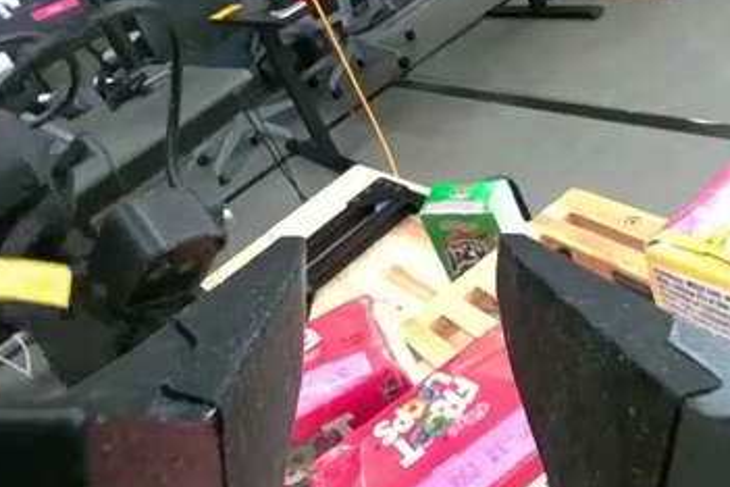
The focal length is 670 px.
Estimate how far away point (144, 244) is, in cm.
28.9
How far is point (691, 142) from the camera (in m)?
2.09
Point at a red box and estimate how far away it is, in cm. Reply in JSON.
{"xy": [441, 460], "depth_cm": 16.5}
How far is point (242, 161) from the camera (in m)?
3.40
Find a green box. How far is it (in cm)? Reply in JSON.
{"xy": [468, 211], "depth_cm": 55.7}
